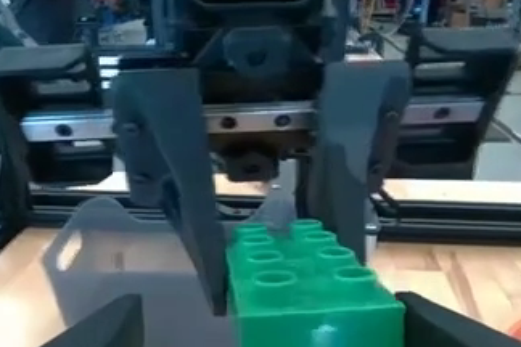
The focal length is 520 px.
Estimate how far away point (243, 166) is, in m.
0.20
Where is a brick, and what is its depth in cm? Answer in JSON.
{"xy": [312, 331], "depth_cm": 9.5}
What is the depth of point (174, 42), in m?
0.18
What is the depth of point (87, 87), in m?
0.20
